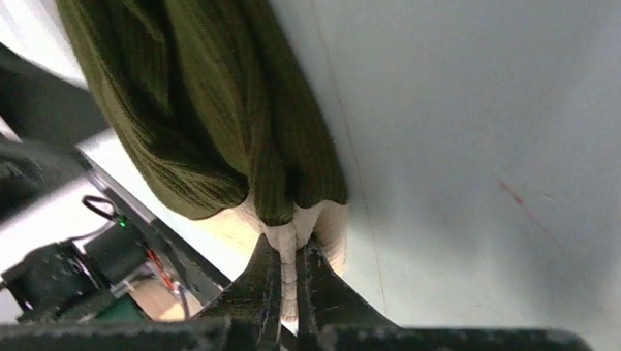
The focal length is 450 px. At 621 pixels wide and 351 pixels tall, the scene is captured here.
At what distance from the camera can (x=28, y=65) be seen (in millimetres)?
234

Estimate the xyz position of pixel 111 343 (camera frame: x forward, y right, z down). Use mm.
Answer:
(33, -15, 13)

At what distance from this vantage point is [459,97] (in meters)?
0.075

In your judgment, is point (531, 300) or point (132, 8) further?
point (132, 8)

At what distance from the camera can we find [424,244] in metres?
0.108

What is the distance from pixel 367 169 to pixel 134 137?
0.235 ft

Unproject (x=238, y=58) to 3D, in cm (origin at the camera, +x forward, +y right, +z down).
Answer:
(10.6, -1.7, -2.8)

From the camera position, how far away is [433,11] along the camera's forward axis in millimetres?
69

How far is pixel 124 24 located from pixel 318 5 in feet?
0.203

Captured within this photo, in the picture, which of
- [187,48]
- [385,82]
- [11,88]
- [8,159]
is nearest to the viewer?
[385,82]

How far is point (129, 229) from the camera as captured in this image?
0.505m

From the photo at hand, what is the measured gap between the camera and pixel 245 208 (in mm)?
136

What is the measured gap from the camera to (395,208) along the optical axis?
0.108m

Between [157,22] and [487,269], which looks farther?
[157,22]

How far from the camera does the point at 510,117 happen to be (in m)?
0.070

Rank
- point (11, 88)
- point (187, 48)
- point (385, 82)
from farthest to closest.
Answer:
point (11, 88) > point (187, 48) > point (385, 82)

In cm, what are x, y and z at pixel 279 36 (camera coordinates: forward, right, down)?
(10.1, -0.7, -3.1)

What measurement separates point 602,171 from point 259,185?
7.6 centimetres

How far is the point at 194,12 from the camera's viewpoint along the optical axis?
0.102m

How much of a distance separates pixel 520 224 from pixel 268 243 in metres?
0.070

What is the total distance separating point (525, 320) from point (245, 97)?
81 millimetres

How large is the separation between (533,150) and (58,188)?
0.186 meters

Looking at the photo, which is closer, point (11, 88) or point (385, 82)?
point (385, 82)
